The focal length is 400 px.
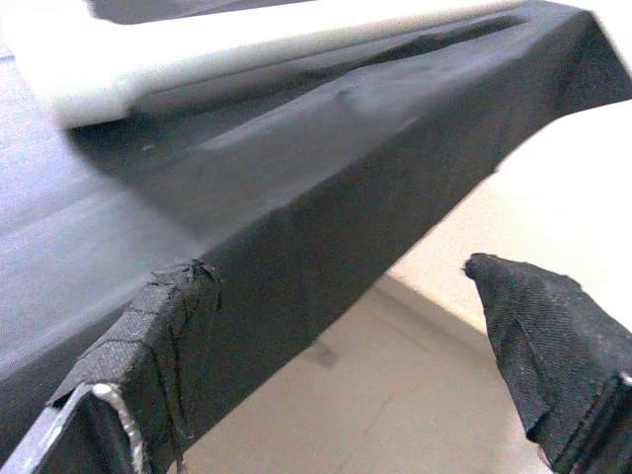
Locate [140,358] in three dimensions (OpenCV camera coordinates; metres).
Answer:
(-0.029, 0.020, 0.065)

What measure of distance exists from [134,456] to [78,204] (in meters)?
0.140

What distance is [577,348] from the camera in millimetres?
67

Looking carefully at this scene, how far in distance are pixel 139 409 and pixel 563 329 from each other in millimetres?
74

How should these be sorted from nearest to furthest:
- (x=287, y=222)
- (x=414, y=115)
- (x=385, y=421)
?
(x=287, y=222) < (x=414, y=115) < (x=385, y=421)

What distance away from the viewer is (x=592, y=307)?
0.072 meters

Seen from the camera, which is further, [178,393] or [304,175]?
[304,175]

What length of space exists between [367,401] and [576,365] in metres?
0.818

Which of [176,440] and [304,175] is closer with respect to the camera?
[176,440]

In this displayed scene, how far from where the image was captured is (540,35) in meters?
0.348

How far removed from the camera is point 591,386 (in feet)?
0.209

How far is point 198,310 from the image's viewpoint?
0.087m

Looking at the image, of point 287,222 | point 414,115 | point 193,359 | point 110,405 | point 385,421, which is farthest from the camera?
point 385,421

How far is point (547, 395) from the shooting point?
7.3 cm

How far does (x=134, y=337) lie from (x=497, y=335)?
7.6 centimetres

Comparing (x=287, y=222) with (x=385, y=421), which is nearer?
(x=287, y=222)

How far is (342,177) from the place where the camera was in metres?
0.202

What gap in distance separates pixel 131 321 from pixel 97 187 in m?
0.135

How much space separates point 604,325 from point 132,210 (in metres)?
0.167

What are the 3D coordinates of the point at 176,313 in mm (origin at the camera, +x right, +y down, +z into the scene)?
(-27, 15, 77)

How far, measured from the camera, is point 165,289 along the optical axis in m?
0.081

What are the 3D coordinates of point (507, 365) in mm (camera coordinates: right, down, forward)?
(41, 28, 86)

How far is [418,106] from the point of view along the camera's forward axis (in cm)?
24.8
